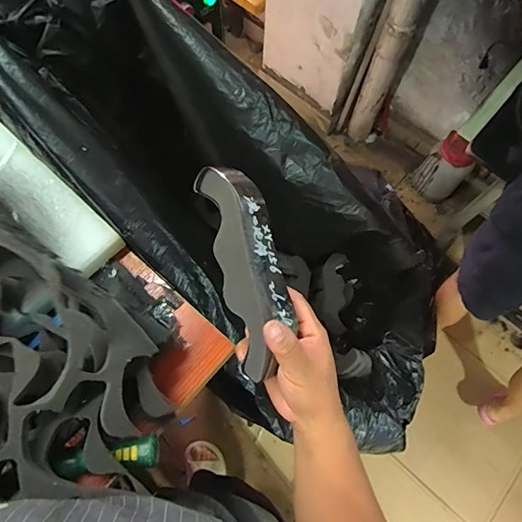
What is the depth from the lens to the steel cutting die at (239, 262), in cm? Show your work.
Edge pixels: (214, 166), (270, 377)
Real span across the view ≈ 19.4 cm
Span in pixels = √((270 - 214)² + (377 - 166)²) = 218 px
Focal length ≈ 400 px
Distance from the camera = focal length × real span / span in pixels = 400 × 19.4 / 218 = 35.6 cm
